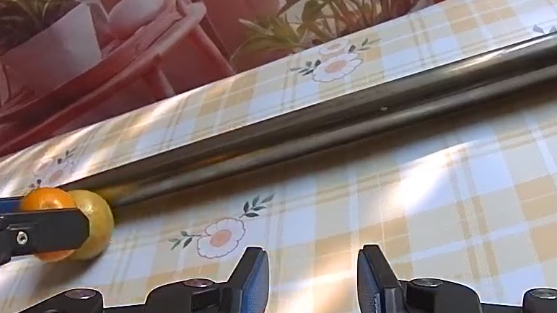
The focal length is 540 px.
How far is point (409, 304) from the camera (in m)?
0.102
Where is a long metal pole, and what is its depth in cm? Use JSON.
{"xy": [417, 98], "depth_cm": 30.4}
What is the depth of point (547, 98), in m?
0.289
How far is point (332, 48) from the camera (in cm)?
44.2
